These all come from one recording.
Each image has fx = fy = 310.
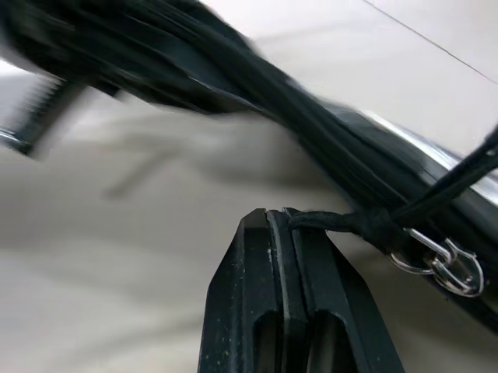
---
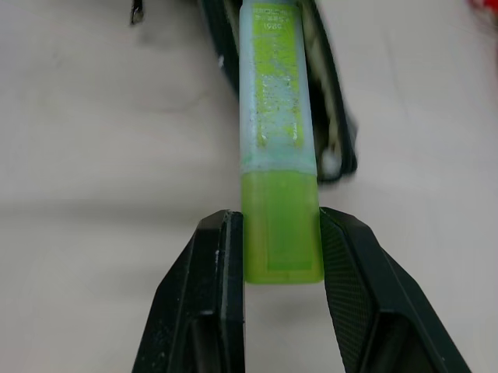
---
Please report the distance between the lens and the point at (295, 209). Somewhere near 0.093 meters.
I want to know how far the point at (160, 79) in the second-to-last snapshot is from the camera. Somewhere near 0.094 meters.
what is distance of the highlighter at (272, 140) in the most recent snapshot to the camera 0.099 meters.
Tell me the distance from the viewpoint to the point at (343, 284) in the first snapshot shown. Approximately 0.063 meters.
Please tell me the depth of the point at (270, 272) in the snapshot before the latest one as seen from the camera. The depth is 0.063 meters.
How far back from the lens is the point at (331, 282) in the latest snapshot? Close to 0.082 meters.
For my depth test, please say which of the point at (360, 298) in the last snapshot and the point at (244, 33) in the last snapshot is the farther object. The farther one is the point at (244, 33) in the last snapshot.
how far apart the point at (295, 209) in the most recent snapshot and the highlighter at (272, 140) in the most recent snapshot About 0.024 meters apart.
